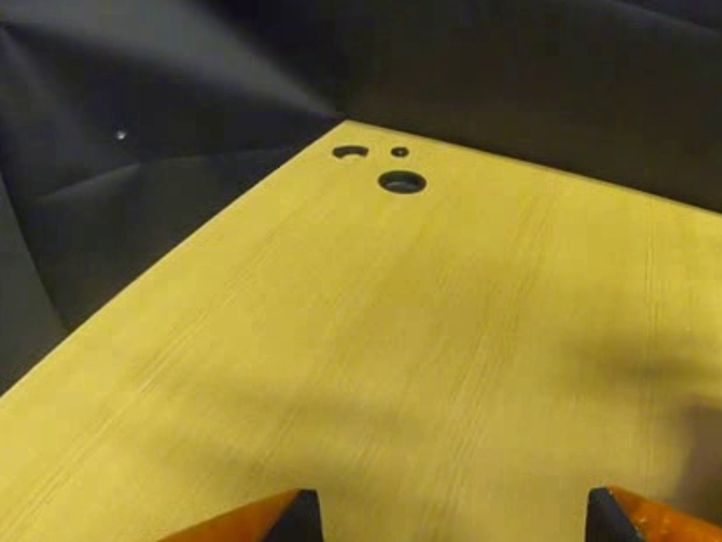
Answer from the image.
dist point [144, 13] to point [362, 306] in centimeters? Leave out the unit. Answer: 45.5
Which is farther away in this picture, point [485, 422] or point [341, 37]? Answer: point [341, 37]
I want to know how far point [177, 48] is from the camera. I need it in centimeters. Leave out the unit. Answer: 58.0
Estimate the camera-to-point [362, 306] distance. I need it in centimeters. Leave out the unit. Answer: 43.2
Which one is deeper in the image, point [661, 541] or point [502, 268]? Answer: point [502, 268]
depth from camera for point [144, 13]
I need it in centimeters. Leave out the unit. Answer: 54.4
